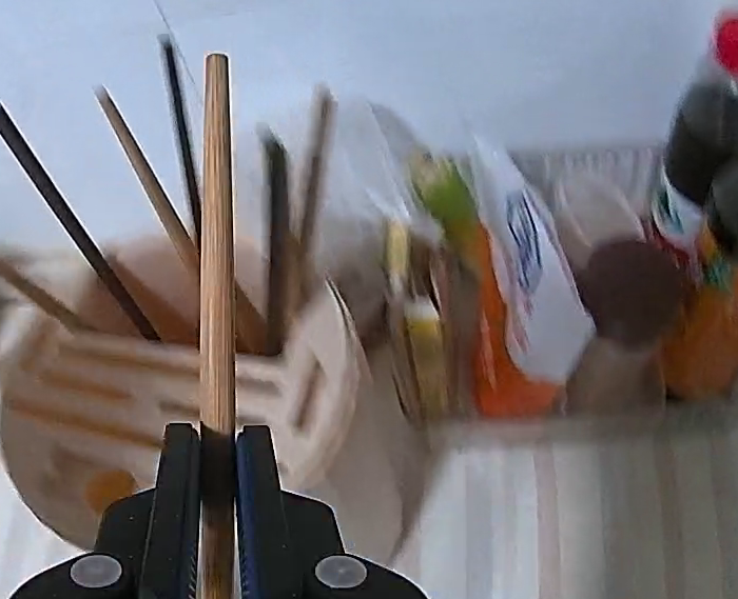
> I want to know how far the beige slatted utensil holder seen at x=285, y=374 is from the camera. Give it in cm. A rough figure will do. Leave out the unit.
23
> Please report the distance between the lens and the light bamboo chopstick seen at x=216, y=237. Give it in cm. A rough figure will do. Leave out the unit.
13
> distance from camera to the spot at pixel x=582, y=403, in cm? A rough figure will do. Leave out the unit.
38
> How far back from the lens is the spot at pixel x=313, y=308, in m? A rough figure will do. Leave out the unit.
0.25
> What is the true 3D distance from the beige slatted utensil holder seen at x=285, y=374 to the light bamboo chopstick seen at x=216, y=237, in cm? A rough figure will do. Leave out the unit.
11
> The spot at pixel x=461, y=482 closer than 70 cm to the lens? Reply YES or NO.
YES
